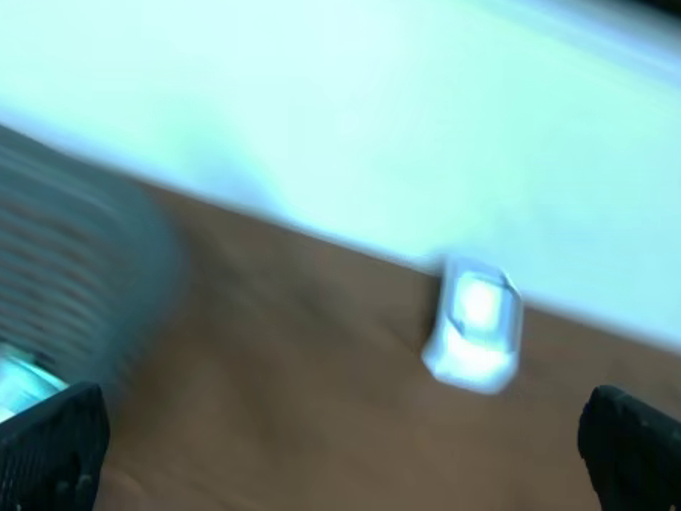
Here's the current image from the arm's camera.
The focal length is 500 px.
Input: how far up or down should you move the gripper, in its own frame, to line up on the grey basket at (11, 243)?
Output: You'd move 7.8 cm down.
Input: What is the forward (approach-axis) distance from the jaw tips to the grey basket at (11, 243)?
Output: Around 22.4 cm forward.
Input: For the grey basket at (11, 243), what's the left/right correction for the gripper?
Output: 22.0 cm to the left, approximately.
